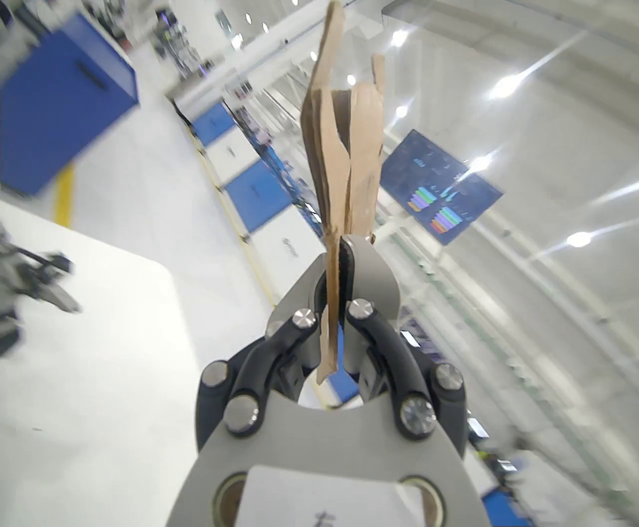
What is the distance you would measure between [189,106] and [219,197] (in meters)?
1.979

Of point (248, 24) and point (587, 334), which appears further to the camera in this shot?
point (248, 24)

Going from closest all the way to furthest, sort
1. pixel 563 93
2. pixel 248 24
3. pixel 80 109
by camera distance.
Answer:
pixel 80 109 → pixel 563 93 → pixel 248 24

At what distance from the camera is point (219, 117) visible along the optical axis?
4988 mm

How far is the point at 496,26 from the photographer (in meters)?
3.146

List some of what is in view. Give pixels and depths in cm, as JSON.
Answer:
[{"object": "carton", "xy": [344, 148], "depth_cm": 9.5}]

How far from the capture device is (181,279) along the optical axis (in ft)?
7.033

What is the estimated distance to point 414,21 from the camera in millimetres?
3881

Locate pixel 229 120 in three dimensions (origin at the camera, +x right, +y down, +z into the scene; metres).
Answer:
(-2.062, -2.879, 4.950)

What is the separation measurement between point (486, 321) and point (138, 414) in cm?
529.0

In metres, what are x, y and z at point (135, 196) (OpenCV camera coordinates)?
(-1.900, -0.591, 2.269)

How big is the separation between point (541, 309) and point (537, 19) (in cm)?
409.9

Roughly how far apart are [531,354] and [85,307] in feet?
18.575

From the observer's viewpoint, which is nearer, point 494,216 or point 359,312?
point 359,312

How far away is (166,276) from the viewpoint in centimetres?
83.3

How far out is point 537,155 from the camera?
3201 mm

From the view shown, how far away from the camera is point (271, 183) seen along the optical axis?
4466 mm

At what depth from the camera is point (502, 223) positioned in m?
3.759
